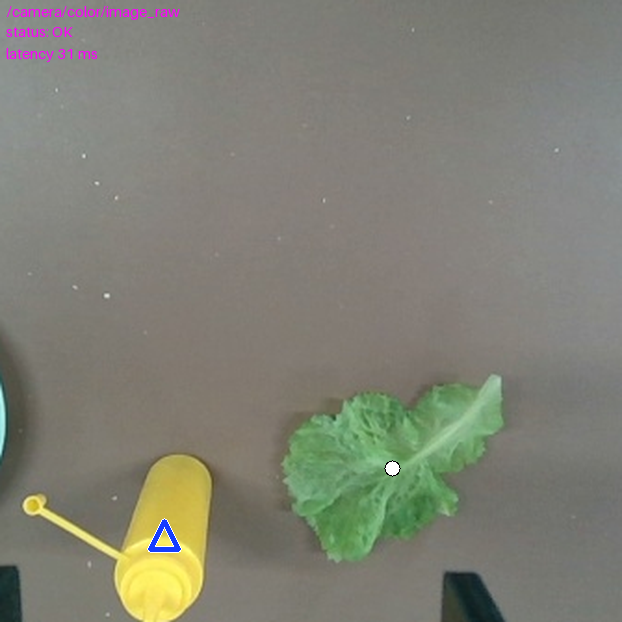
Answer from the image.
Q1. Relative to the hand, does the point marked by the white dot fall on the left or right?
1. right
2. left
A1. 1

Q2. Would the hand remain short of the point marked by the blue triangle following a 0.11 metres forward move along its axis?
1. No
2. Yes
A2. 2

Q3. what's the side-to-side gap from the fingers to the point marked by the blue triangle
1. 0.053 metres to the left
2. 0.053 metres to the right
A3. 1

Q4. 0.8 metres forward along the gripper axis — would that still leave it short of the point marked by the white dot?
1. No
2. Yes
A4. 1

